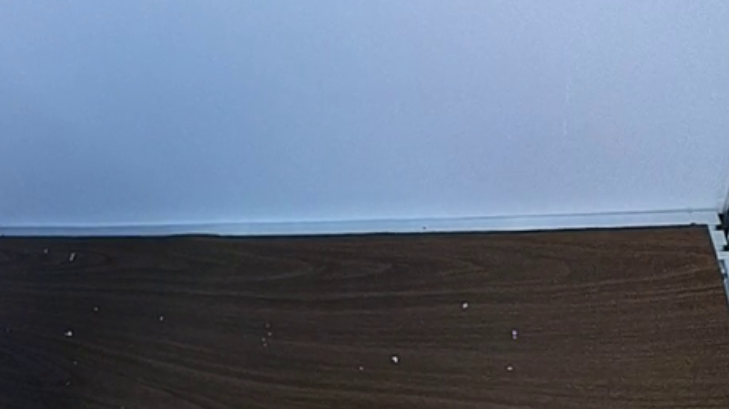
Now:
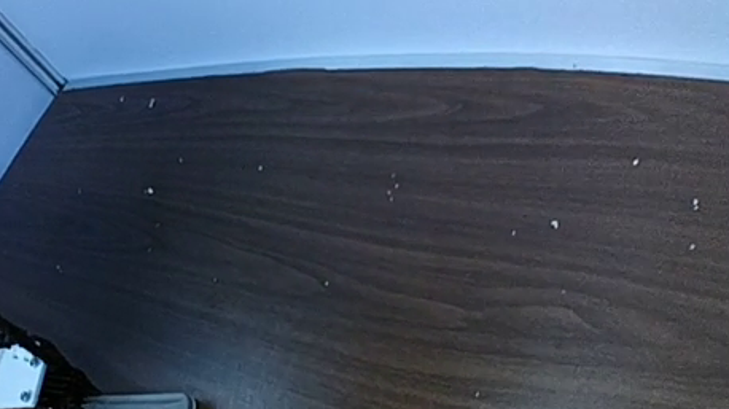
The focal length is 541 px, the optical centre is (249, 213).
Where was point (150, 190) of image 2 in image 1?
[69, 333]
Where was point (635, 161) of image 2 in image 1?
[466, 304]
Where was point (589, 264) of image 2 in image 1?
[422, 389]
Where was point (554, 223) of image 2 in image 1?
[395, 358]
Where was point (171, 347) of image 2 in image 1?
out of view
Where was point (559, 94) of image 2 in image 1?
[407, 254]
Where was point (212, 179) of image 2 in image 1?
[121, 326]
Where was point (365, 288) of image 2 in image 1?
out of view
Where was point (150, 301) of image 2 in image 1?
out of view
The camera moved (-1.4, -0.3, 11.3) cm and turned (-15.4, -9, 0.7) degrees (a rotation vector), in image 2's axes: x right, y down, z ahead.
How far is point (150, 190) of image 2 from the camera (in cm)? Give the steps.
Same point in image 1: (69, 333)
Lens distortion: too large to triangulate
Depth by eye ≈ 59.4 cm
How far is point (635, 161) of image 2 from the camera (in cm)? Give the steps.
Same point in image 1: (466, 304)
Lens distortion: too large to triangulate
Depth by eye ≈ 33.9 cm
